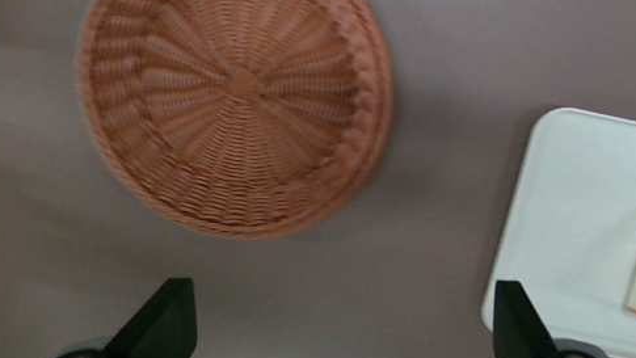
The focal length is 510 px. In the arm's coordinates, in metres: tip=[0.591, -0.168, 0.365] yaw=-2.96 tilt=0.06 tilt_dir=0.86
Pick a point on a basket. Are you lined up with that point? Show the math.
Basket: at (235, 76)
Spot straight below the gripper: (387, 111)
Error right in the picture ≈ -0.153 m
Error up in the picture ≈ 0.027 m
Picture right, in the arm's axes = (cos(yaw), sin(yaw)) = (cos(-2.96), sin(-2.96)) = (-0.984, -0.181)
Picture up, in the arm's axes = (-sin(yaw), cos(yaw)) = (0.181, -0.984)
Move = error right × picture right + error up × picture up = -0.153 × (-0.984, -0.181) + 0.027 × (0.181, -0.984) = (0.155, 0.001) m
New position = tip + move = (0.591, -0.168) + (0.155, 0.001) = (0.746, -0.167) m
Length of the move = √(0.155² + 0.001²) = 0.155 m
Lined up (within 0.02 m)? 0.155 ≥ 0.02, so no
